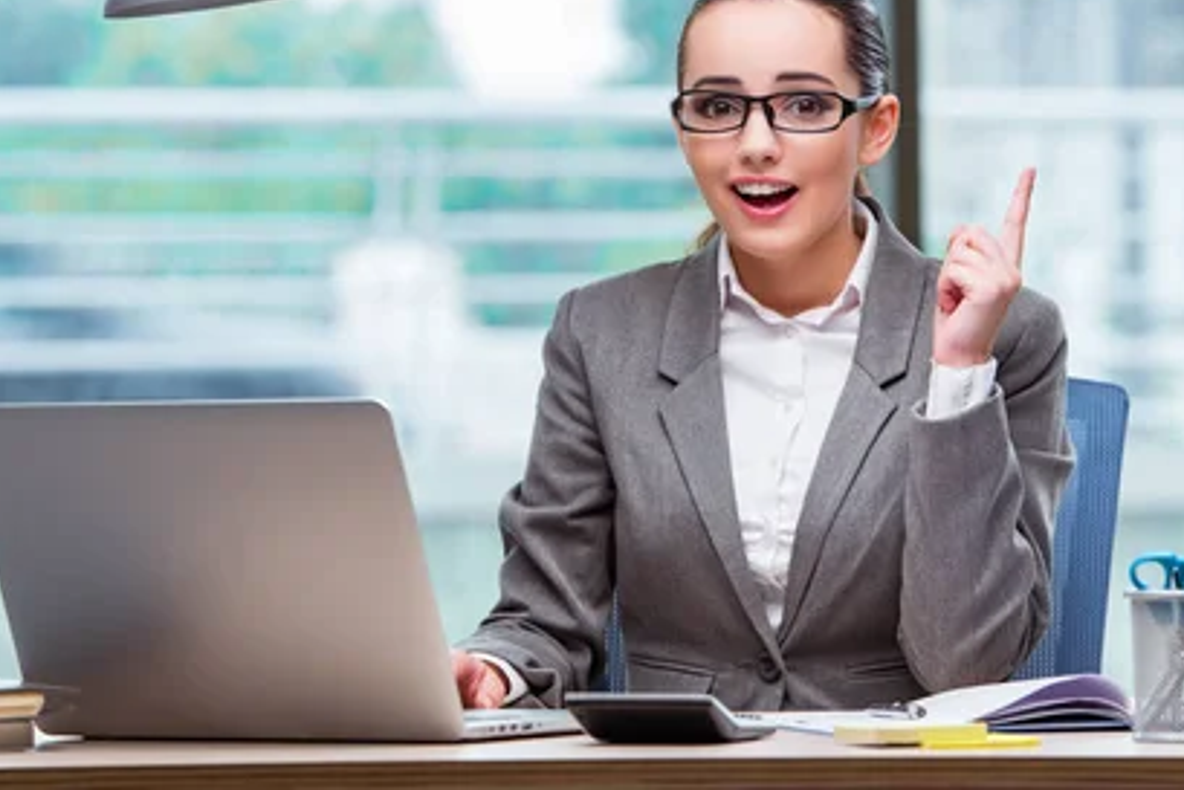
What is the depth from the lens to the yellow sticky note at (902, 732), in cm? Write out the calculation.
Edges: (834, 733), (988, 733)
Physical span across the line of sight: about 9.8 cm
Span in the image = 988 - 834 = 154 px
Focal length: about 4890 px
Depth = focal length * physical span / span in the image = 4890 * 9.8 / 154 = 311.2 cm
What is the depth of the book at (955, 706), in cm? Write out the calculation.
Edges: (761, 715), (1131, 710)
Physical span across the line of sight: about 24.4 cm
Span in the image = sqrt((1131 - 761)^2 + (715 - 710)^2) = 370 px
Depth = focal length * physical span / span in the image = 4890 * 24.4 / 370 = 322.5 cm
